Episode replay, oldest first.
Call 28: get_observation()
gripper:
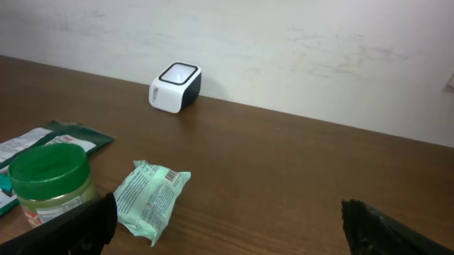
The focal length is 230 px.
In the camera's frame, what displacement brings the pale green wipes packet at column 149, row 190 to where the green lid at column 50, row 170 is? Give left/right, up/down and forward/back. left by 6.6 cm, up by 3.8 cm, back by 7.2 cm
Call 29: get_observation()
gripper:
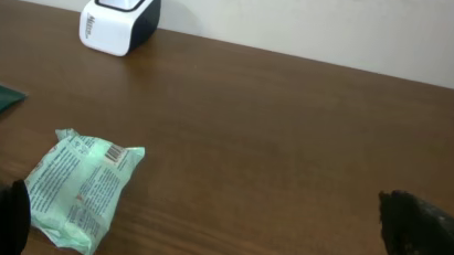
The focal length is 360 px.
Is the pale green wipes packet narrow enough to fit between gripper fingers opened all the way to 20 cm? yes
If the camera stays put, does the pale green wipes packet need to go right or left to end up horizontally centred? right
